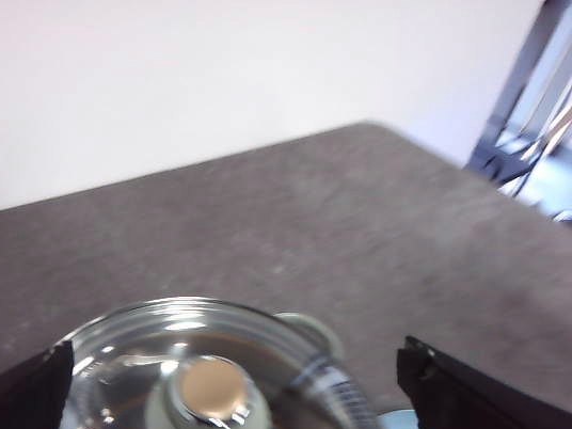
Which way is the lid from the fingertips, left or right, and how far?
15 mm to the left
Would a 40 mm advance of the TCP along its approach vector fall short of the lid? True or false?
True
